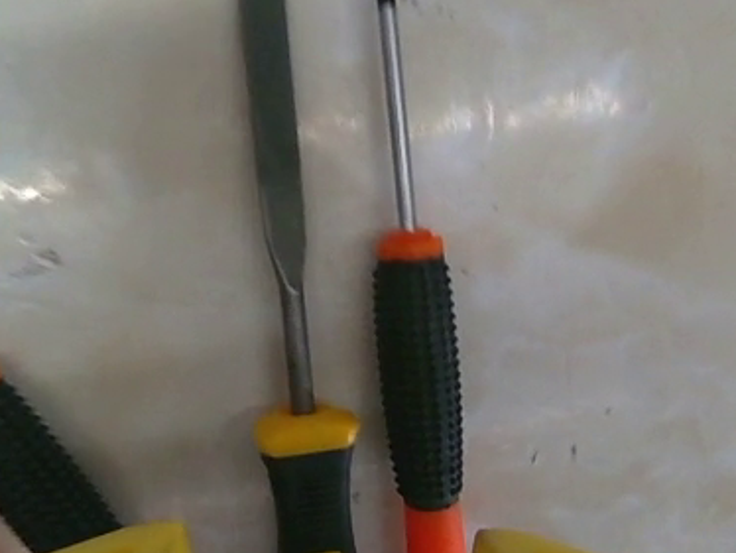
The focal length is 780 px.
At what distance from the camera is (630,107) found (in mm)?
139

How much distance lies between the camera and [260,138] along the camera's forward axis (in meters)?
0.122

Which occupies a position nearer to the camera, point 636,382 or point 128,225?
point 128,225

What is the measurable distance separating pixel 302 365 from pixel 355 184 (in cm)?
3.1

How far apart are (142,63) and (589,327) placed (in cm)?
9.0

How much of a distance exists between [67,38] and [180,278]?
0.040 meters

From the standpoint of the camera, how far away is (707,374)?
0.496 feet

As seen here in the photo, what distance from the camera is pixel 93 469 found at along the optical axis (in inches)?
4.93

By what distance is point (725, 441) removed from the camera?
154 mm

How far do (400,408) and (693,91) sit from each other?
7.7 centimetres

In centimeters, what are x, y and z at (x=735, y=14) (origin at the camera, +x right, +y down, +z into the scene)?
(6.6, -4.7, 14.1)

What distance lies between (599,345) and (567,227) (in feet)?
0.076

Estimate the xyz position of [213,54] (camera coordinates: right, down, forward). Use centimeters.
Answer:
(-2.4, -3.5, 12.0)

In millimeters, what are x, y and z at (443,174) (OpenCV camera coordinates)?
(13, -17, 133)

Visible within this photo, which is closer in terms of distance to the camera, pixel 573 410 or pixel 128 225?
pixel 128 225

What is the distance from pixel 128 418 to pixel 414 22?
0.080 metres

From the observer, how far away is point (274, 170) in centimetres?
12.3

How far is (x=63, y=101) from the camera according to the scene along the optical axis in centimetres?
11.6

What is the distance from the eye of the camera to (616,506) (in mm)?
151

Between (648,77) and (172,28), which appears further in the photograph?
(648,77)

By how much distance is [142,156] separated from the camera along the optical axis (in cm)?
12.0
